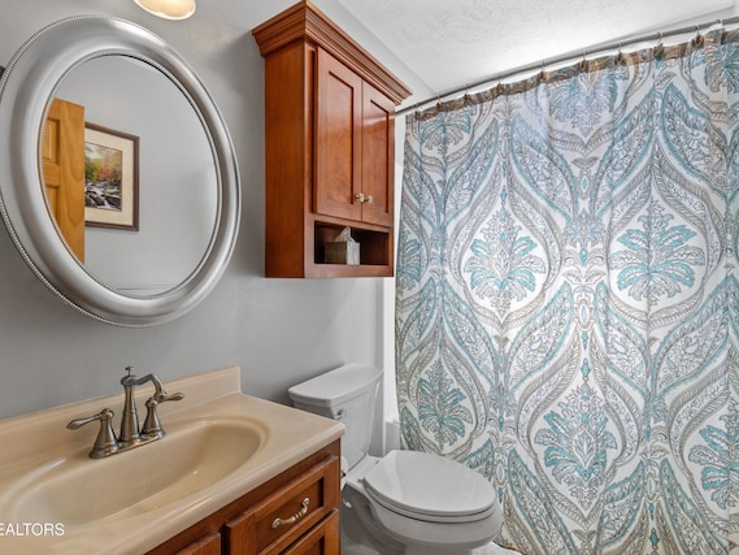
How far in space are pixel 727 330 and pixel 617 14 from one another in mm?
1416

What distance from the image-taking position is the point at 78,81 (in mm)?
855

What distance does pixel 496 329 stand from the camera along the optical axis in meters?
1.69

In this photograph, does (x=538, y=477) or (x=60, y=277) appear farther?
(x=538, y=477)

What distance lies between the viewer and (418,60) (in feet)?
6.80

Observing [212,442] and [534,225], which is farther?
[534,225]

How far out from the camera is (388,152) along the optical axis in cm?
168

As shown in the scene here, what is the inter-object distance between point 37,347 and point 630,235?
1.86m

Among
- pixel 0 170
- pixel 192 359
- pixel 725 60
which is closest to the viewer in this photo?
pixel 0 170

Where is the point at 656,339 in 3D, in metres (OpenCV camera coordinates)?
(1.05, 0.23, 1.41)

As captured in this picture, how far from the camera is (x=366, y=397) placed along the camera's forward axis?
1551mm

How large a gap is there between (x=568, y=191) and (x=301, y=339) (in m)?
1.23

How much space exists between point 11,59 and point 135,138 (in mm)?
259

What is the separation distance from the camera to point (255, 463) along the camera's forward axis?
2.48 feet

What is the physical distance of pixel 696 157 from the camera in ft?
4.44

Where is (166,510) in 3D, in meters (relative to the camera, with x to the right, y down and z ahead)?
(-0.33, 0.38, 0.60)

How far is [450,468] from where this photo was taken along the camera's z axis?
150cm

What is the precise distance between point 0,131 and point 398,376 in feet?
5.54

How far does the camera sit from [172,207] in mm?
1040

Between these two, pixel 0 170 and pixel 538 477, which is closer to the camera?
pixel 0 170

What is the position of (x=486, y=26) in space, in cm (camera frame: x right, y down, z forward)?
(54, -117, 176)

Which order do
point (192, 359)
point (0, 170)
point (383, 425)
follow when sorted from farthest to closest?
point (383, 425), point (192, 359), point (0, 170)

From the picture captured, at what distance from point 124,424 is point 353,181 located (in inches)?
41.6
